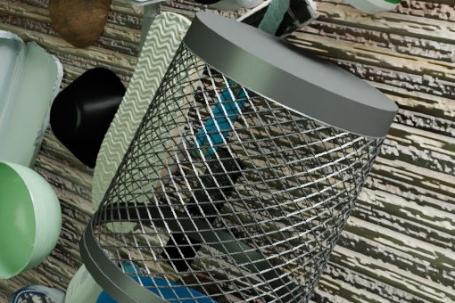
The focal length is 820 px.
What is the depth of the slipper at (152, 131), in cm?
90.6
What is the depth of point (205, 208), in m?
0.881
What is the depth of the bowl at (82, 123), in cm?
98.7
